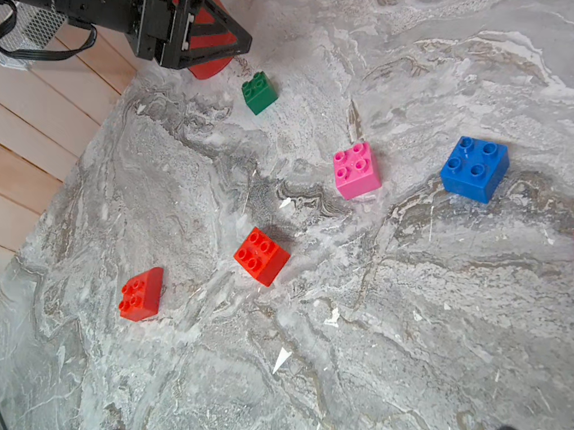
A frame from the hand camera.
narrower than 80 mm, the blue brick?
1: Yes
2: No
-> 1
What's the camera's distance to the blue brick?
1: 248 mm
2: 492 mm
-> 1
